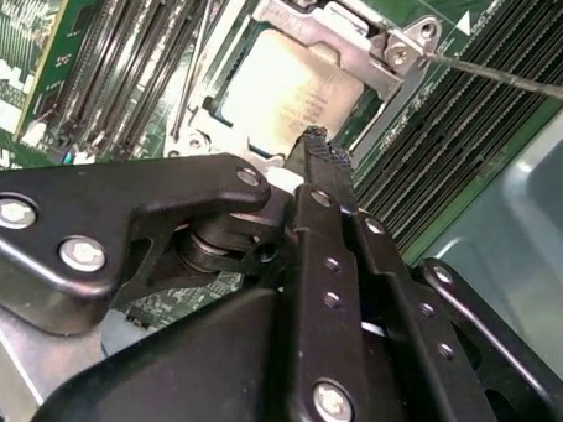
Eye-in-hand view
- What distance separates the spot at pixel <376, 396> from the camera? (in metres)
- Around 0.078 metres.
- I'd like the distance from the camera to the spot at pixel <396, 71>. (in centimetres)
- Around 17.7 centimetres.
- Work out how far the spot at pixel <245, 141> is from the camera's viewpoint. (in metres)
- Around 0.192 metres.
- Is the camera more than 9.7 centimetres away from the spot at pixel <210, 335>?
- No.
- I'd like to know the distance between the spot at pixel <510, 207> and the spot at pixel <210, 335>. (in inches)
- Around 6.2 inches.
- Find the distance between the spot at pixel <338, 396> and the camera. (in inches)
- Around 2.5 inches.
